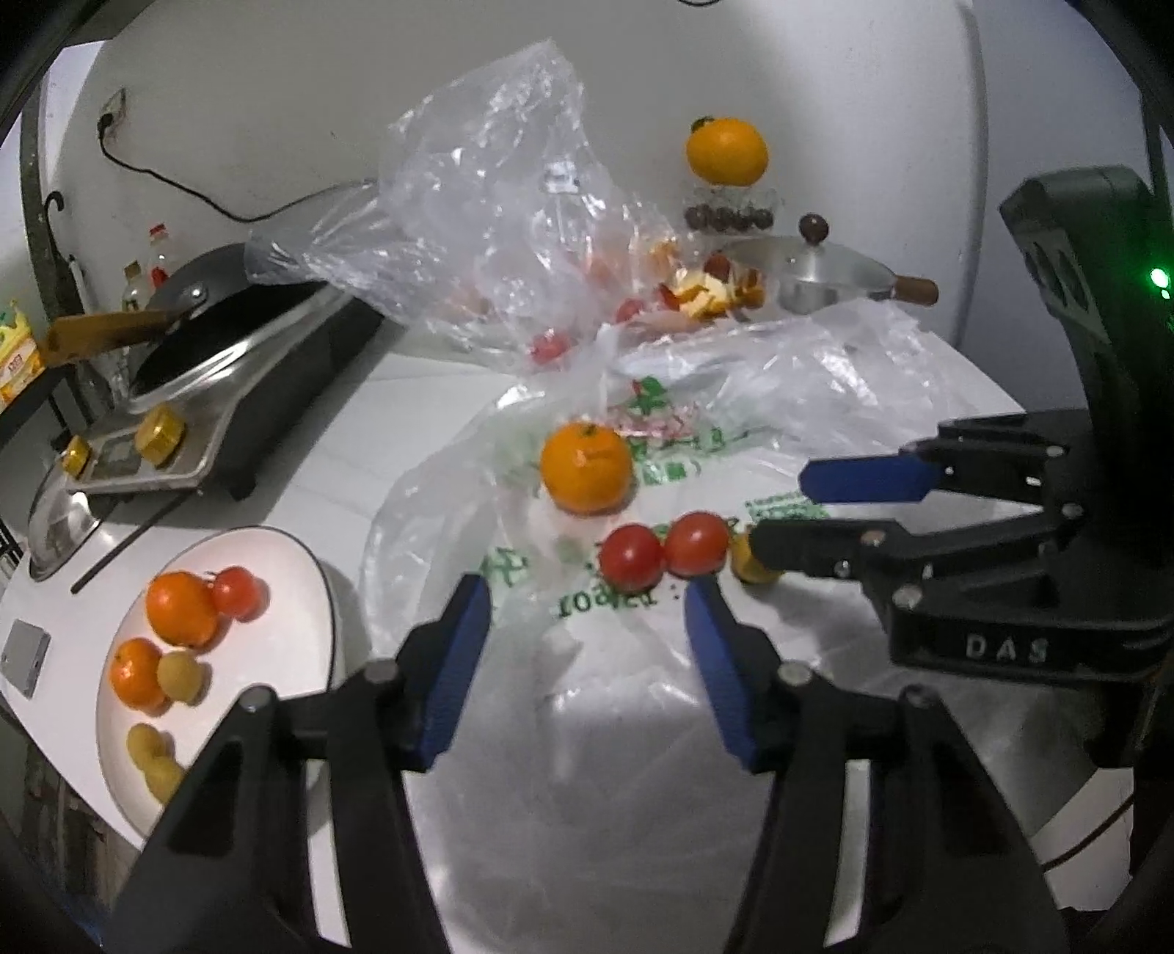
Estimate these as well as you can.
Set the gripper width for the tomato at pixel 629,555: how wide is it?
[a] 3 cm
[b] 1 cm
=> a
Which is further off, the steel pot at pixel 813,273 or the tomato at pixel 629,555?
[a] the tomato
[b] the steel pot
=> b
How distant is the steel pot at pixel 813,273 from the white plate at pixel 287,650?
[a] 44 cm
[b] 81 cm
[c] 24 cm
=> a
